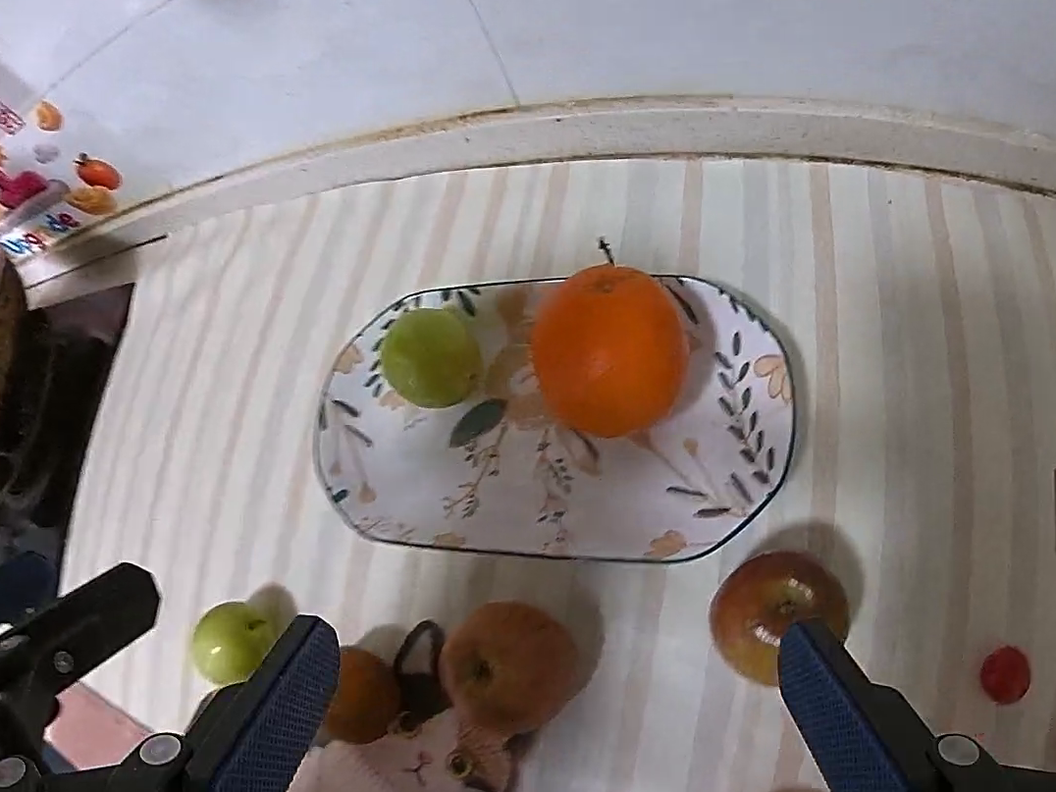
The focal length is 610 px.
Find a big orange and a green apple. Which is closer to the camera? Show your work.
Big orange: at (610, 351), depth ~ 26.5 cm
Green apple: at (431, 358), depth ~ 31.4 cm
Depths: 26.5 < 31.4
Closer: big orange
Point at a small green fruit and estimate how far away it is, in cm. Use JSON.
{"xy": [230, 643], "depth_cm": 31.3}
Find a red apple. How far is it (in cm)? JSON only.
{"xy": [772, 611], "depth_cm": 23.8}
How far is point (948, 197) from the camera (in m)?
0.314
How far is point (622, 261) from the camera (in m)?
0.362
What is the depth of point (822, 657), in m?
0.093
